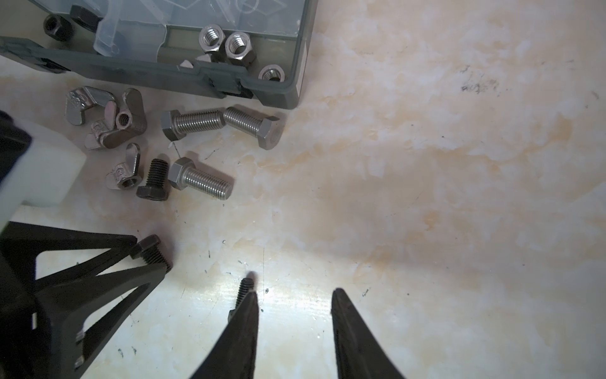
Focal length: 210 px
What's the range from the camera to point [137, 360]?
Depth: 19.4 centimeters.
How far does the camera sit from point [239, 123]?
18.5 centimeters from the camera.
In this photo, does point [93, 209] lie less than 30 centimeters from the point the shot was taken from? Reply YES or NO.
YES
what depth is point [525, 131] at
I'd estimate 16.8 centimeters.
